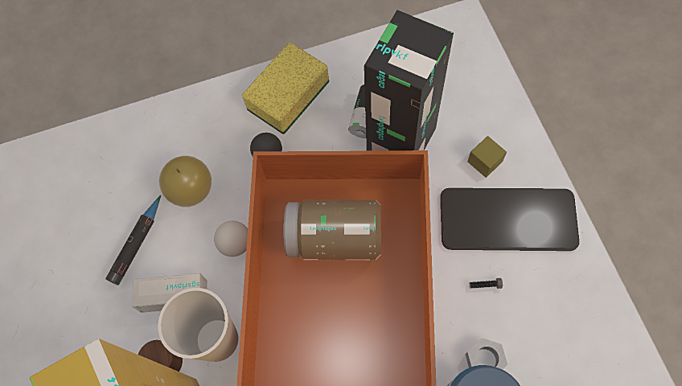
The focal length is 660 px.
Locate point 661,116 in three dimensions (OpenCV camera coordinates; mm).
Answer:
(733, -176, 1508)

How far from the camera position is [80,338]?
2.509 ft

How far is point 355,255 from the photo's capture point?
736 mm

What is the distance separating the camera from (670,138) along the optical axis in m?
1.487

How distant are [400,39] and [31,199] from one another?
51.1cm

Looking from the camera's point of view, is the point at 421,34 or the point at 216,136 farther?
the point at 216,136

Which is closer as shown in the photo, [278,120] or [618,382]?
[618,382]

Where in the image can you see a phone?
[509, 219]

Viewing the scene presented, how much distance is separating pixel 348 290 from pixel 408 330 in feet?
0.268

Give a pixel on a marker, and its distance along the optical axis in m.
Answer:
(133, 244), 0.787 m

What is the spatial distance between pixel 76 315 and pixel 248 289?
227 mm

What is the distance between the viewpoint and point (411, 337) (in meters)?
0.744

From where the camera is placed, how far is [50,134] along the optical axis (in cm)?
86.6

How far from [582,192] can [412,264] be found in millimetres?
813

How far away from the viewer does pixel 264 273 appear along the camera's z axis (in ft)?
2.558

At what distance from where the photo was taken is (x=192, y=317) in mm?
723

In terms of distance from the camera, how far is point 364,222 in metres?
0.724

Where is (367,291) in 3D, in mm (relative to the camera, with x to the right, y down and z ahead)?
(31, 114, 766)
